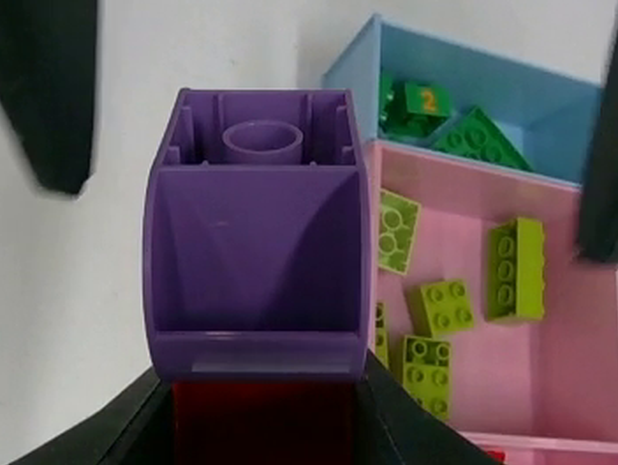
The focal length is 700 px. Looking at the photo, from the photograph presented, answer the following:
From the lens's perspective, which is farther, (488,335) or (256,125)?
(488,335)

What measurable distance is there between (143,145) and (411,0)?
0.223 meters

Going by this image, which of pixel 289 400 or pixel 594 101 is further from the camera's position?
pixel 594 101

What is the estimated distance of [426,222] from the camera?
0.450 m

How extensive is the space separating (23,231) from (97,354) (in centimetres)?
7.5

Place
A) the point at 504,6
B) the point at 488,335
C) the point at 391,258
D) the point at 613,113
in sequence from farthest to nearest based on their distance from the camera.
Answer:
the point at 504,6
the point at 488,335
the point at 391,258
the point at 613,113

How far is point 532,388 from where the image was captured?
0.448 meters

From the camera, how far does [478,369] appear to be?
1.431ft

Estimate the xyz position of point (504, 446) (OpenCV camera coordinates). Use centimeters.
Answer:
(10.2, 11.1, 35.7)

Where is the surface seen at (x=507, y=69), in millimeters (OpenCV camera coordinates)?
(120, -98, 430)

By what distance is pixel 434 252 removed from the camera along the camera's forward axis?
0.446 meters

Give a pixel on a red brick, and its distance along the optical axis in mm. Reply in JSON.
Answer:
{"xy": [264, 457], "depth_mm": 123}

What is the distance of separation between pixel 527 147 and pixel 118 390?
32.1 cm

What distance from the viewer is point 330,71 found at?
1.443 feet

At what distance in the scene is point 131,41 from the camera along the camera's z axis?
0.409 metres

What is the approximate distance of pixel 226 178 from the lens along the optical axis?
0.107m

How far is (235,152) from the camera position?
117 millimetres

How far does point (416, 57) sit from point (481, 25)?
0.123 meters
